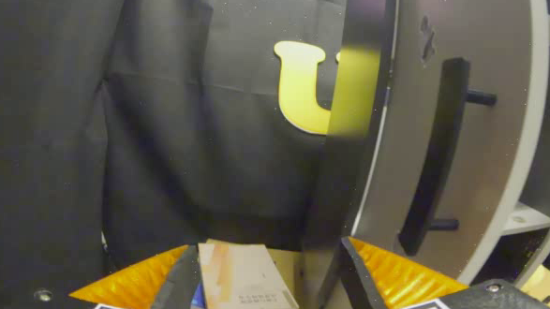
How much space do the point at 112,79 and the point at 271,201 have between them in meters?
0.643

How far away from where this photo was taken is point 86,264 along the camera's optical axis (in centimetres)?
75.0

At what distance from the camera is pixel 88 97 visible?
695mm

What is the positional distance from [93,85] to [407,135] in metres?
0.779

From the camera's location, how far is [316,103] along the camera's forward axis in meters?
0.899

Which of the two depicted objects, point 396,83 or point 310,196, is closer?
point 396,83

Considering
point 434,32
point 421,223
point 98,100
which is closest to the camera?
point 421,223

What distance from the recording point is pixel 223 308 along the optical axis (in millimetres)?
531

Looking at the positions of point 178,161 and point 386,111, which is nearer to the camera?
point 386,111

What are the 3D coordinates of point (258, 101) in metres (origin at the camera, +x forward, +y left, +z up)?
(0.882, 0.050, 0.179)

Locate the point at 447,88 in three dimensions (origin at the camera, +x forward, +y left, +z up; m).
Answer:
(0.172, -0.116, 0.044)

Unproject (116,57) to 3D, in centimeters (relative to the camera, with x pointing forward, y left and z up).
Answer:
(74.5, 46.7, 30.5)

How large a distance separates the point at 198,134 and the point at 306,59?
429 millimetres

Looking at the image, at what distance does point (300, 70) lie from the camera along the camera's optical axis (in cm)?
88.9

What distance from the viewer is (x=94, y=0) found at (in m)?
0.607

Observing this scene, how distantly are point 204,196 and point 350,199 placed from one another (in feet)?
1.887

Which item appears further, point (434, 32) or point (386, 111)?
point (386, 111)

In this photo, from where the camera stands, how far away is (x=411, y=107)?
314mm

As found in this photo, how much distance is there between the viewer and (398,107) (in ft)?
1.150

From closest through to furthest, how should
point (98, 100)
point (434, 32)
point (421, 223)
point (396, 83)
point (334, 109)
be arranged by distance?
point (421, 223)
point (434, 32)
point (396, 83)
point (334, 109)
point (98, 100)

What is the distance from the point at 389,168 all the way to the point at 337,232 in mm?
172

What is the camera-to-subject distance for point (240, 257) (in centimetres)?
71.1

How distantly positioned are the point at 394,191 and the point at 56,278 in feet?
2.921
